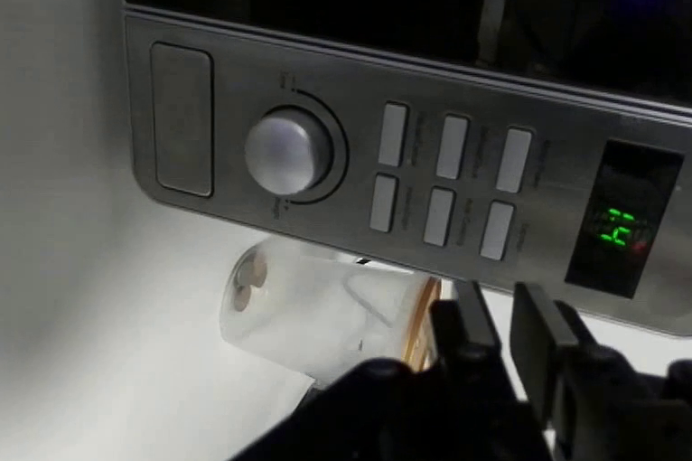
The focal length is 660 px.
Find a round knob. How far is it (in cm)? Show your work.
Position in the image: (288, 138)
Edge pixels: (257, 182), (319, 120)
Apparent span = sqrt((319 - 257)^2 + (182 - 120)^2) = 88 px
Actual span: about 3.3 cm
Depth = focal length * actual span / apparent span = 660 * 3.3 / 88 = 24.8 cm
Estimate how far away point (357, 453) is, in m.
0.101
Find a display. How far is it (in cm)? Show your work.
Position in the image: (637, 173)
Edge pixels: (600, 290), (646, 147)
Apparent span = sqrt((646 - 600)^2 + (290 - 147)^2) = 150 px
Actual span: about 5.2 cm
Depth = focal length * actual span / apparent span = 660 * 5.2 / 150 = 22.9 cm
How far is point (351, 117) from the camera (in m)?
0.238
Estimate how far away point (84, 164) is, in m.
0.271
